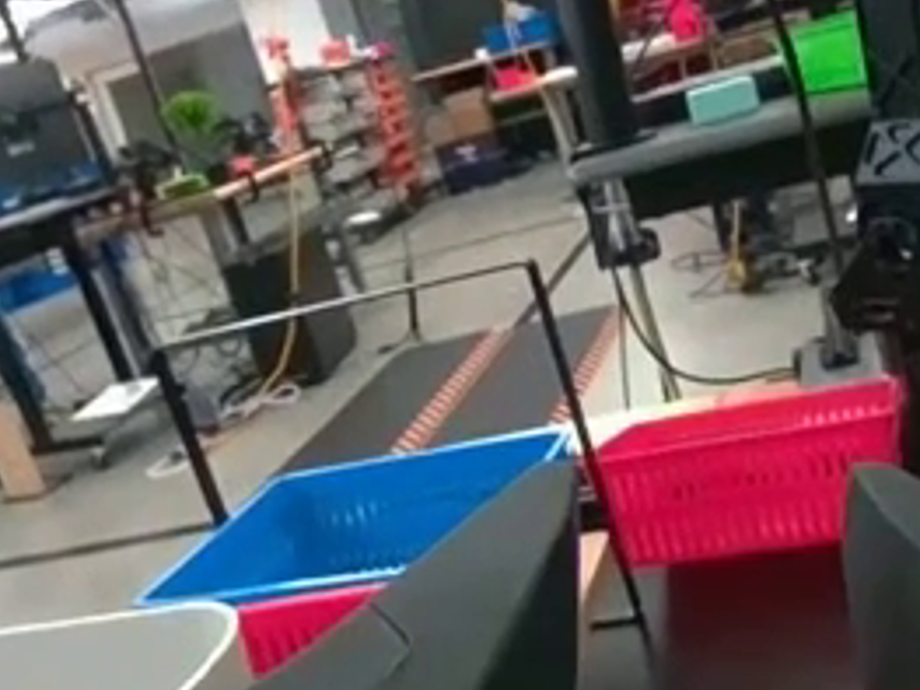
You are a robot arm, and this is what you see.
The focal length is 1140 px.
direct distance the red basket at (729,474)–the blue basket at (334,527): 19.5 cm
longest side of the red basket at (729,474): 13.9 cm
